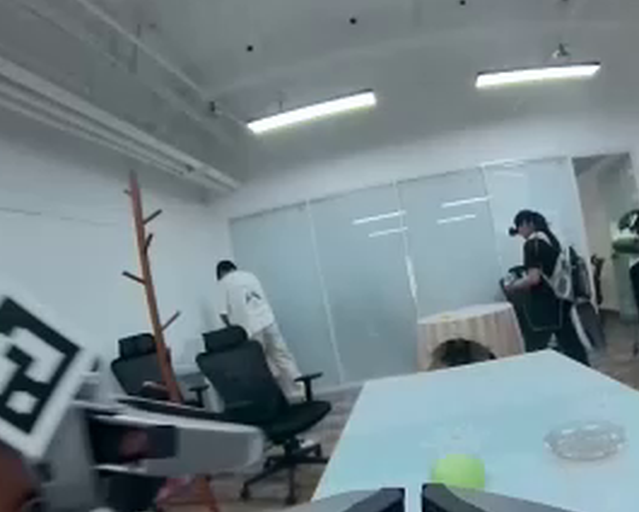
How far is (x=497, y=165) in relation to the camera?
3.627 m

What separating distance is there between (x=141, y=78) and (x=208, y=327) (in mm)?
2388

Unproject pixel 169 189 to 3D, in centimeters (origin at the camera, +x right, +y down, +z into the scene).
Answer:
(-156.9, -70.0, 389.5)

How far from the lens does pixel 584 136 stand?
333.9 centimetres

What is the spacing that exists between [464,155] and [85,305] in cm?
376.4

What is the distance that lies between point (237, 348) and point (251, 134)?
9.270ft

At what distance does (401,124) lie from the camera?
12.921 feet

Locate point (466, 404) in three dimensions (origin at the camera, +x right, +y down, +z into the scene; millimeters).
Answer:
(397, 414, 898)

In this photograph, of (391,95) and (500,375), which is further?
(391,95)

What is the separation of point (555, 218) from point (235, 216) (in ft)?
12.026

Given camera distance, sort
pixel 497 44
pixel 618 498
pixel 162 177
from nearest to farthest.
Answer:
1. pixel 618 498
2. pixel 497 44
3. pixel 162 177

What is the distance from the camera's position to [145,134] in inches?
114.91

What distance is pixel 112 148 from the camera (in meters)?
2.967

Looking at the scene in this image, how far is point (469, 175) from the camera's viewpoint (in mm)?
3733

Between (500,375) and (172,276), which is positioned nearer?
(500,375)

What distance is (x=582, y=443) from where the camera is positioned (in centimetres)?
49.6

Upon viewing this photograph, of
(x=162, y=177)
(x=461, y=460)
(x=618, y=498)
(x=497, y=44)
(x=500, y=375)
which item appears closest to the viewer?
(x=618, y=498)

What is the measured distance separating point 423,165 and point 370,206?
73.9 cm

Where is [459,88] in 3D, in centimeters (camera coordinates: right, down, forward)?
(145.8, -191.9, 373.4)

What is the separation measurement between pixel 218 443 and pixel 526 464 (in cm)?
59.3

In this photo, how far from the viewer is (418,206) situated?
12.699 feet

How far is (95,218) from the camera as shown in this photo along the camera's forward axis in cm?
292.0
